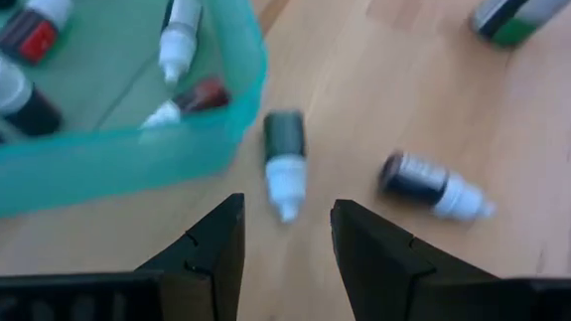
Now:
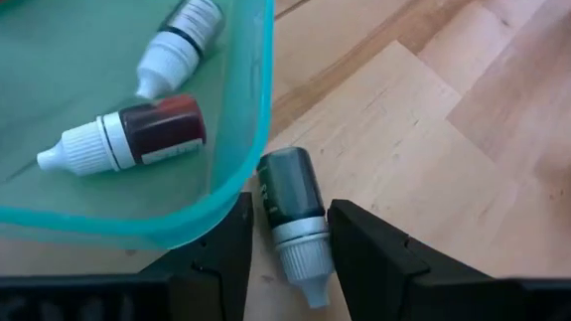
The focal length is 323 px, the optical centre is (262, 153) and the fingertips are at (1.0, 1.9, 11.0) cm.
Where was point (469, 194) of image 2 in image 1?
[394, 61]
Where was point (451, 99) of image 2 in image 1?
out of view
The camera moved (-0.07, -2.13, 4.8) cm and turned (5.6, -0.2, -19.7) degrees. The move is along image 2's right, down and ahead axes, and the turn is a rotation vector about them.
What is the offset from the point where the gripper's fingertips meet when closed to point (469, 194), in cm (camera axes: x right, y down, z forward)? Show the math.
In image 1: (394, 61)
Lens distortion: small
Corrected for the turn = (394, 61) rotated by (-5.6, 0.2, 19.7) degrees = (411, 142)
Disparity in x = 411 − 469 = -58 px
Pixels from centre = 411 − 262 = 149 px
Depth = (focal length × move right − pixels from centre × move ahead) ÷ disparity = (323 × (-0.07) − 149 × 4.8) ÷ (-58) = (-22.61 − 715.2) ÷ (-58) = -737.81 ÷ (-58) = 12.7 cm
Right of the camera = (x − centre x) × depth ÷ focal length = (469 − 262) × 12.7 ÷ 323 = 8.1 cm
Down from the camera = (y − centre y) × depth ÷ focal length = (194 − 153) × 12.7 ÷ 323 = 1.6 cm
Offset = (right, down, depth) − fingertips = (8.1, 1.6, 12.7) − (1.0, 1.9, 11.0) = (7.1, -0.3, 1.7) cm
Between the fingers? no
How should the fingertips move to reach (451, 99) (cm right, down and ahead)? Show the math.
In image 1: out of view, so can't triangulate
Estimated depth ≈ 14.0 cm
Right of the camera = (x − centre x) × depth ÷ focal length = (451 − 262) × 14.0 ÷ 323 = 8.2 cm
Down from the camera = (y − centre y) × depth ÷ focal length = (99 − 153) × 14.0 ÷ 323 = -2.3 cm
Offset = (right, down, depth) − fingertips = (8.2, -2.3, 14.0) − (1.0, 1.9, 11.0) = (7.2, -4.2, 3.0) cm
Between the fingers? no
